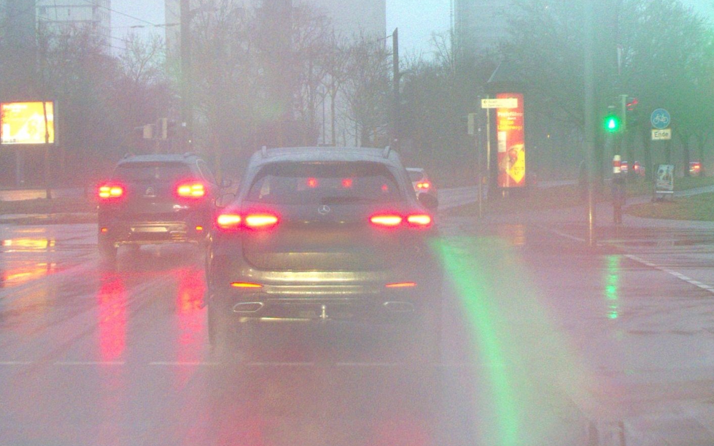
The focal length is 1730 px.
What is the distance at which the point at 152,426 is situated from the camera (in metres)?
12.6

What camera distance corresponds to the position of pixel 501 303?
12.7m

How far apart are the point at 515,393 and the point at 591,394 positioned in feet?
4.06

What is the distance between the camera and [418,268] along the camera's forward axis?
12700mm

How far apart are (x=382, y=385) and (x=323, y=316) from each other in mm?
659

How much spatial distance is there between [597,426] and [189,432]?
3363mm

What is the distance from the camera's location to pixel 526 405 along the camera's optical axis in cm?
1263

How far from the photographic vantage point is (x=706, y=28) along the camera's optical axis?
1075 centimetres

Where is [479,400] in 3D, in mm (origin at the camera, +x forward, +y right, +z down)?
(12692, 898, 1290)

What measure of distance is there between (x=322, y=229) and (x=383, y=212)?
460 mm

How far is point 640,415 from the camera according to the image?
10753 mm

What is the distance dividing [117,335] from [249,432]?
3.89 feet

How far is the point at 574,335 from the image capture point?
1262cm

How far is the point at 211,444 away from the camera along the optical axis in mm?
12597

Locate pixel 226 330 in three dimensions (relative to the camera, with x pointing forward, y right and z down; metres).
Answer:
(12.65, -0.95, 0.77)

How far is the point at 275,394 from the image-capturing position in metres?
12.7

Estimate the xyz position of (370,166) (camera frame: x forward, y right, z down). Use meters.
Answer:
(12.73, 0.10, -0.41)

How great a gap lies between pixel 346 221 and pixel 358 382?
1.17m
